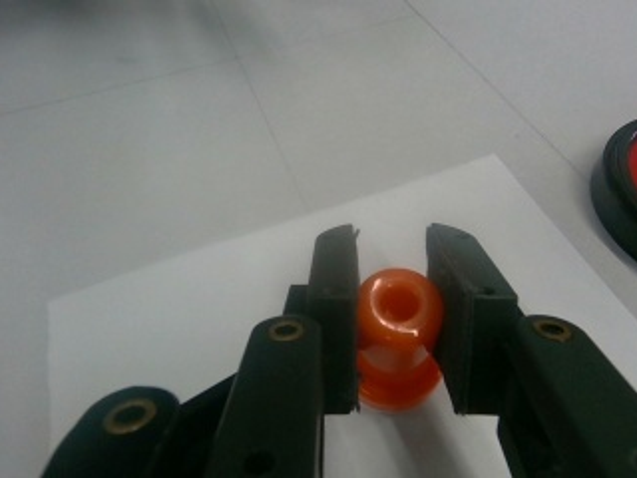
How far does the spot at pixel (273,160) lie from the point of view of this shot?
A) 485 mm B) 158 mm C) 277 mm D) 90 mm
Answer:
B) 158 mm
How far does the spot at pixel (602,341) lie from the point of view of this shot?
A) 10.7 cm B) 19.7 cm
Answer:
A) 10.7 cm
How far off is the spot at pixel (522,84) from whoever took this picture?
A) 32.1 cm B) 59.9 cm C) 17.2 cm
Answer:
C) 17.2 cm
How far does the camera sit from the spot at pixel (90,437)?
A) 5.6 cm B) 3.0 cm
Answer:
A) 5.6 cm
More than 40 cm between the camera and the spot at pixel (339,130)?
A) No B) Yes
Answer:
A) No
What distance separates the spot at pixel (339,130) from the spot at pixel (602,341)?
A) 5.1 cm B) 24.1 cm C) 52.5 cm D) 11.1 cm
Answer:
D) 11.1 cm
